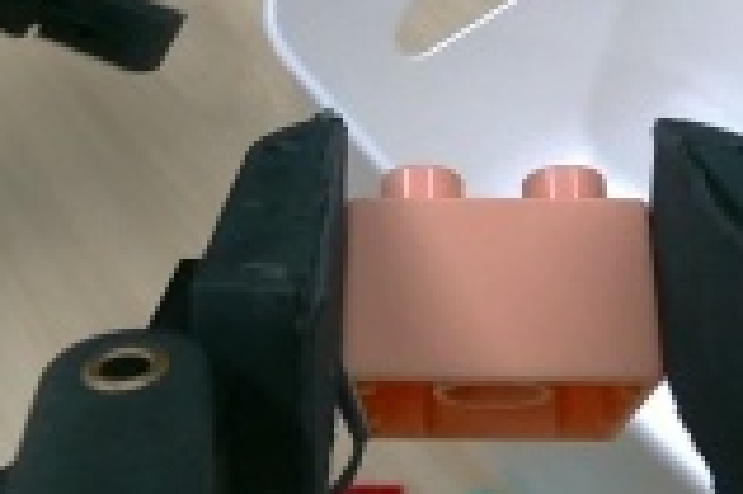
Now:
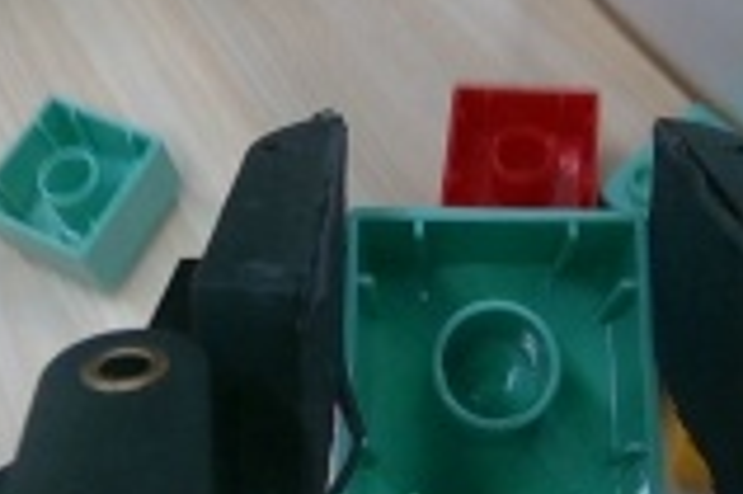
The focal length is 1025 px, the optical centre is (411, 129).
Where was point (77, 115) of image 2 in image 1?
out of view
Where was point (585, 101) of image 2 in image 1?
[394, 490]
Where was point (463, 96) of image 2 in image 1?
hidden
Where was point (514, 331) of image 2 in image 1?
out of view
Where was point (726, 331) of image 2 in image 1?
on the gripper
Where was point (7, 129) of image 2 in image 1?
out of view
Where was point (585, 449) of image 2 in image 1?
out of view
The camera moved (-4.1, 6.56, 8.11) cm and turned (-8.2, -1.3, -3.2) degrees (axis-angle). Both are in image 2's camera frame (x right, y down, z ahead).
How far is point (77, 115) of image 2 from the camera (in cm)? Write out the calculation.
In image 1: out of view, so can't triangulate
Estimated depth ≈ 23.1 cm
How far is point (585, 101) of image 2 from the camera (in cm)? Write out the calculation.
In image 1: (394, 490)
Lens distortion: small
With the camera's turn undone = (394, 490) rotated by (8.2, 1.3, 3.2) degrees = (402, 331)
Shift in y = 331 - 101 = 230 px
Pixels from centre = 331 - 129 = 202 px
Depth = (focal length × move down - pixels from centre × move ahead) / shift = (1025 × 6.56 - 202 × 8.11) / 230 = (6724 - 1638.22) / 230 = 5085.78 / 230 = 22.1 cm
